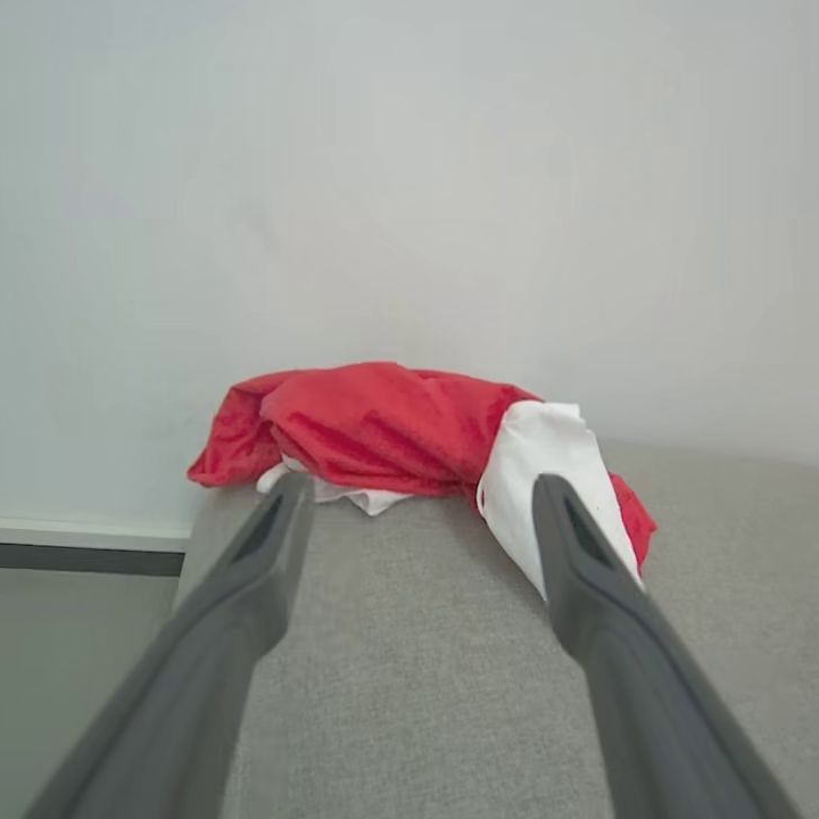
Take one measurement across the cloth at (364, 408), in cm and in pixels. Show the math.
Physical size: about 7.4 cm
Opposite edges: (360, 487), (367, 363)
Apparent size = sqrt((367 - 360)^2 + (487 - 363)^2) = 124 px
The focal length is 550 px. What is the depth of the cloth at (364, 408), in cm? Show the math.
Distance = focal length * physical size / apparent size = 550 * 7.4 / 124 = 32.8 cm
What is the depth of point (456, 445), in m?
0.318
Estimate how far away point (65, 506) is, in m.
0.599
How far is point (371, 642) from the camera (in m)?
0.255
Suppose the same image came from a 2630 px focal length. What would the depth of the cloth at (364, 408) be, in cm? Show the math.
Distance = focal length * physical size / apparent size = 2630 * 7.4 / 124 = 157.0 cm
